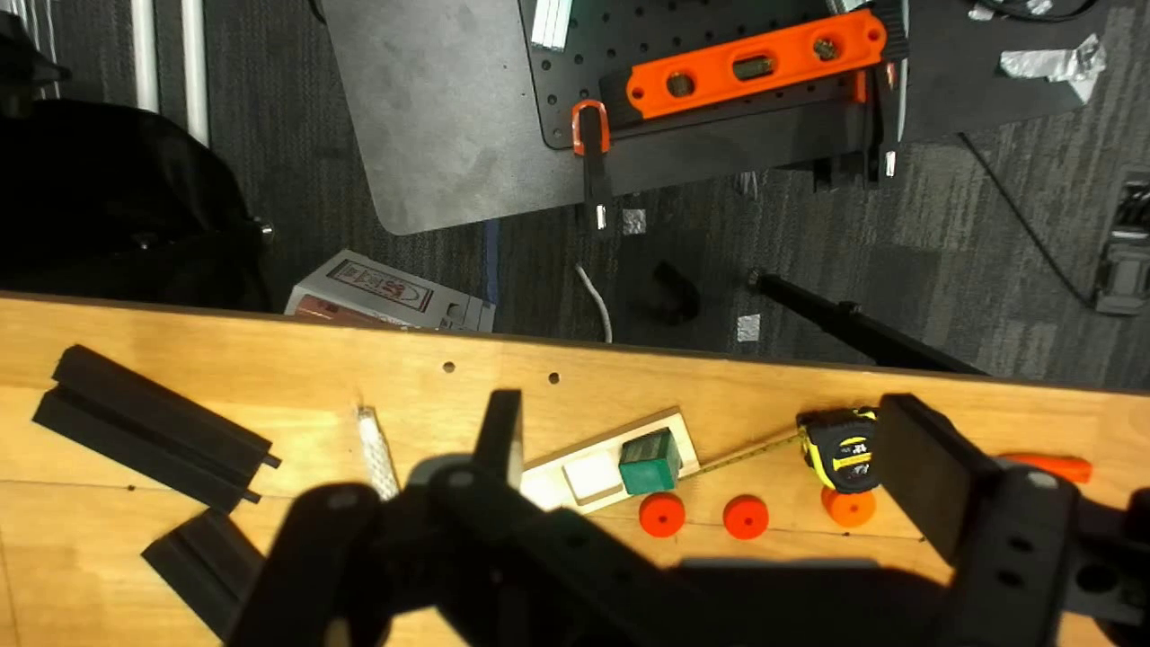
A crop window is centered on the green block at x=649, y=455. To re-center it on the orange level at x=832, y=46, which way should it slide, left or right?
right

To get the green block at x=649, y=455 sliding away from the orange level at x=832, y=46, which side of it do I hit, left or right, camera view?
right

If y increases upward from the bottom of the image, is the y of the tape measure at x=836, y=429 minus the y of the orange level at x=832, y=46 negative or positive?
negative

